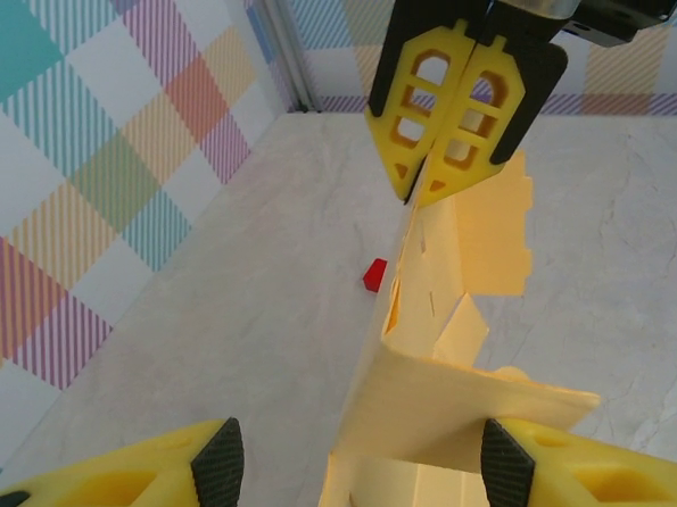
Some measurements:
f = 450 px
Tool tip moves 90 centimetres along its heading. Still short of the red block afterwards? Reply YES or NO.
NO
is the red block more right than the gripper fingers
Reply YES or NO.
YES
